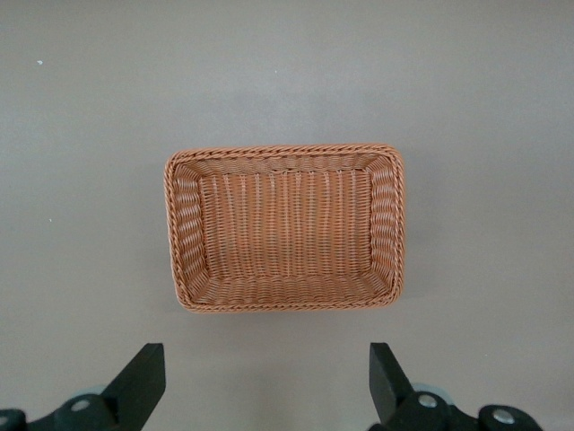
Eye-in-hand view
Is the brown basket at (395,224) at a distance of less than 940 mm from the tips of the gripper fingers? Answer yes or no.
yes
